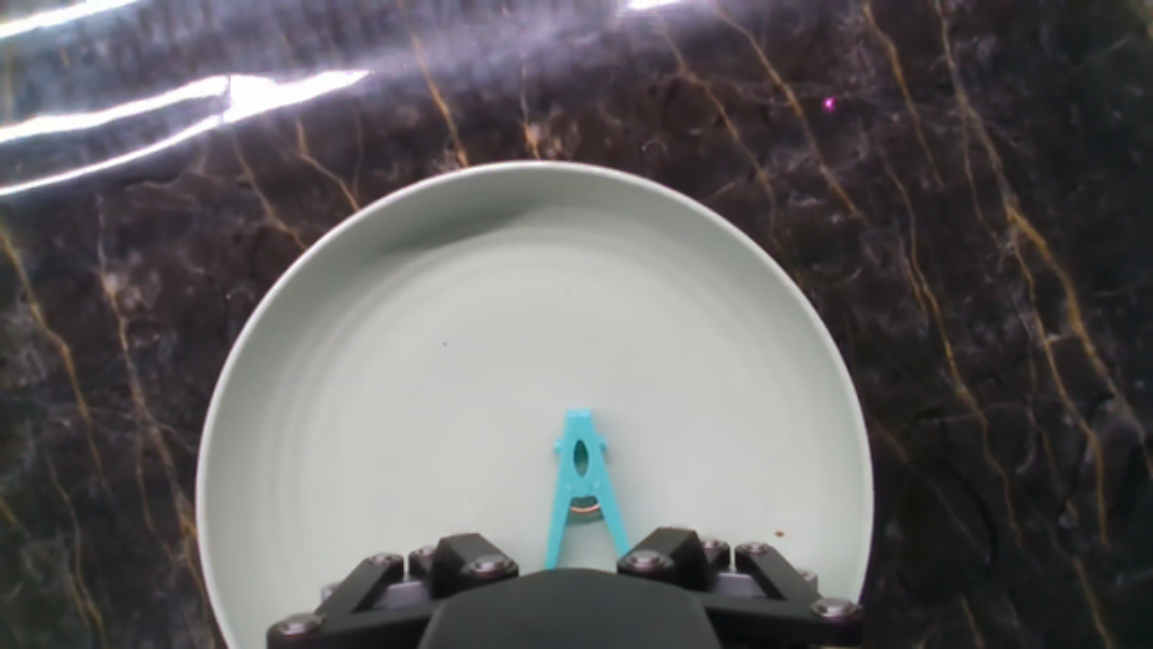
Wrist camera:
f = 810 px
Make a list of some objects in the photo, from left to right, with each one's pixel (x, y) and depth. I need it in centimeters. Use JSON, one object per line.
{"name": "white round plate", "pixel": [411, 381], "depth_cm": 26.4}
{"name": "turquoise plastic clothespin", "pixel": [579, 426], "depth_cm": 25.7}

